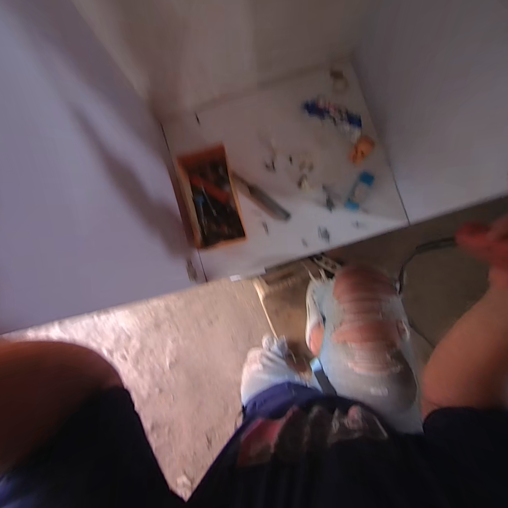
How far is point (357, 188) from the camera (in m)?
0.576
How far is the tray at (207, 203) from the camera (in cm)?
59.1
